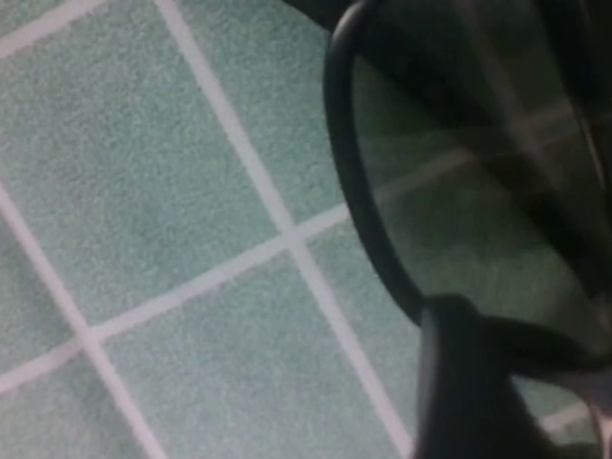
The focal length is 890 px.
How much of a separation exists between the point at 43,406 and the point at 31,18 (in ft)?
0.234

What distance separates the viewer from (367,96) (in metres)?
0.146

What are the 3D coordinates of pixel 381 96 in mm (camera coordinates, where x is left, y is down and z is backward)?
(-12, -22, -146)

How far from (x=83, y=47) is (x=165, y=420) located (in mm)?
70

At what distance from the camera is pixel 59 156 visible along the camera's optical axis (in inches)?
6.00

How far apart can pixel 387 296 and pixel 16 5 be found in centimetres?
8.1

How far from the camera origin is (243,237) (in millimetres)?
158

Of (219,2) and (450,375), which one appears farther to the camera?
(219,2)

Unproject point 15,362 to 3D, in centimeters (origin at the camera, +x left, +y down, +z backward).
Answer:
(5.4, 2.5, -16.5)

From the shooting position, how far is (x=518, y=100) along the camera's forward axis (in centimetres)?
14.4

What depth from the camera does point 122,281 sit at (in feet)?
0.524

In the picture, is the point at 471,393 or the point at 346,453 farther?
the point at 346,453

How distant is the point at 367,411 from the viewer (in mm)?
166

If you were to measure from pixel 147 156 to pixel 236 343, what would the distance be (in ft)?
0.124

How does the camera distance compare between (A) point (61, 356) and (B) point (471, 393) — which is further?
(A) point (61, 356)

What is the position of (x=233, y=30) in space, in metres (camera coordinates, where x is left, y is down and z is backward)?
(0.012, -0.033, -0.148)

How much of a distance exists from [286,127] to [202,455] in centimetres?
6.4

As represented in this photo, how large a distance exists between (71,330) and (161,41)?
0.181ft

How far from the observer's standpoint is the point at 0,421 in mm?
169

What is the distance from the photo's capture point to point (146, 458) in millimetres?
170

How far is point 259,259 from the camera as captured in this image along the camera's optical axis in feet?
0.522
